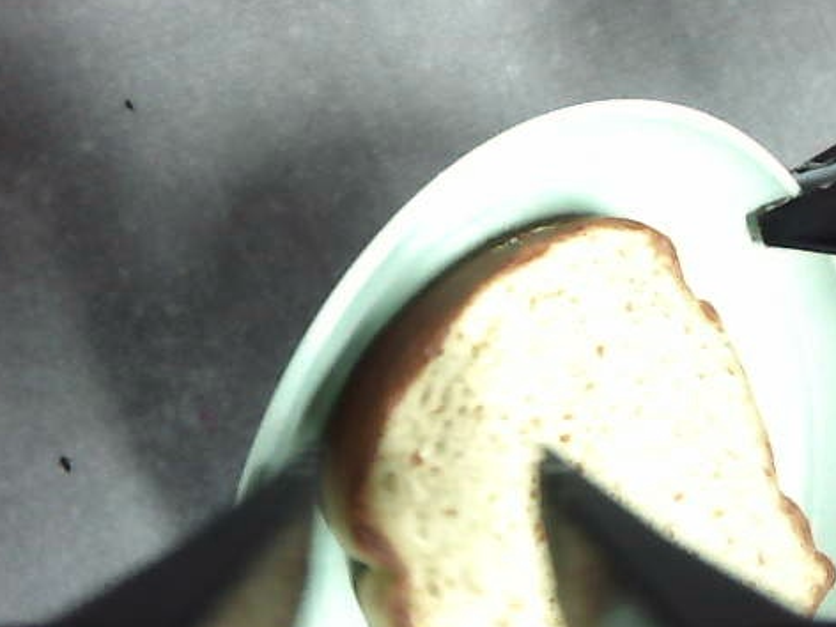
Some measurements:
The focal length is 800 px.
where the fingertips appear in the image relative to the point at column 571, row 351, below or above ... below
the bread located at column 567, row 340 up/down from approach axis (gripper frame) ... up 1.8 cm
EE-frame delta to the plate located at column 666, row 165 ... right 4.9 cm, then up 4.1 cm, then forward 4.9 cm
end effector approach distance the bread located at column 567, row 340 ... 1.2 cm
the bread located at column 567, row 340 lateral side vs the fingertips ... right
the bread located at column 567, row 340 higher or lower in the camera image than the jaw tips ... higher
